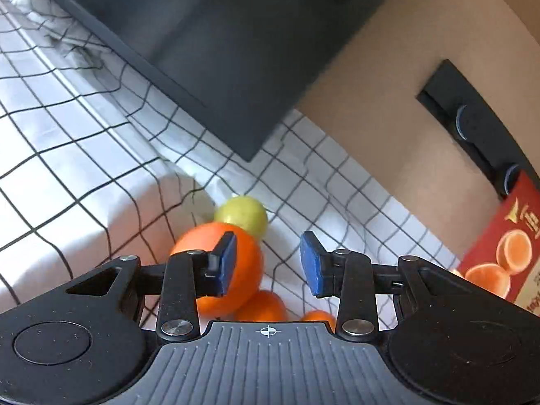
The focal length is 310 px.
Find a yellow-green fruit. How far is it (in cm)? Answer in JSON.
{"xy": [242, 211], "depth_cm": 30.4}
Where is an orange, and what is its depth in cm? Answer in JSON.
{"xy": [249, 268], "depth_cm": 20.2}
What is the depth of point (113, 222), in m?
0.177
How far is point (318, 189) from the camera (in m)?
0.402
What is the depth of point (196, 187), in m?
0.325
